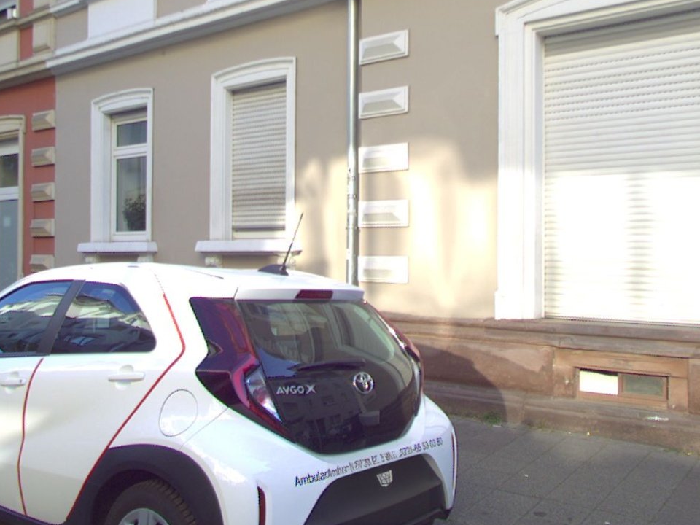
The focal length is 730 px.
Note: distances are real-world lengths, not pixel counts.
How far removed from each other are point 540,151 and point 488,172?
0.47m

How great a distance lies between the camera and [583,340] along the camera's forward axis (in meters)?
6.01

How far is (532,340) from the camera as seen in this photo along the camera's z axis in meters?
6.20

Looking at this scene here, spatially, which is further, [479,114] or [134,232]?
[134,232]

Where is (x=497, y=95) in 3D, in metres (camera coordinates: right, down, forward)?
(1.28, -1.43, 6.47)

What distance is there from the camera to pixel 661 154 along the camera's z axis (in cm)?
599

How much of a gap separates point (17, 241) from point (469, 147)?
7.72 metres

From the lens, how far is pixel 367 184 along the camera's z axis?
23.7 feet

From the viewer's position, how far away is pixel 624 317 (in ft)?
20.3

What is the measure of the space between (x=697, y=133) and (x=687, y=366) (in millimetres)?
1744

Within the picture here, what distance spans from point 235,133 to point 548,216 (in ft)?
13.0

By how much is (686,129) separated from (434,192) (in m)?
2.09

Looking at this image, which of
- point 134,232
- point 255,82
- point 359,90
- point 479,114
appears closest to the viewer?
point 479,114

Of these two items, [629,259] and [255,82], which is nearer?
[629,259]

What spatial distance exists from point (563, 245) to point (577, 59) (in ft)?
5.07

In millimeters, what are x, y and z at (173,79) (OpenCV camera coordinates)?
(-2270, -2287, 9128)

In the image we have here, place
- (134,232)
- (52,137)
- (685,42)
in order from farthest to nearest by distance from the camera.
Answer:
(52,137) > (134,232) > (685,42)

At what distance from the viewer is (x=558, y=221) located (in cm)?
650

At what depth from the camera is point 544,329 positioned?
6.19 meters

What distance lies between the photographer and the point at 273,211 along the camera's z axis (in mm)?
8400

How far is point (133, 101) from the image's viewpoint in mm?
9529

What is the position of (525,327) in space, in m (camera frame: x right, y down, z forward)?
(1.46, 0.52, 6.30)

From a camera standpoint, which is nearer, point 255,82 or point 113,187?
point 255,82
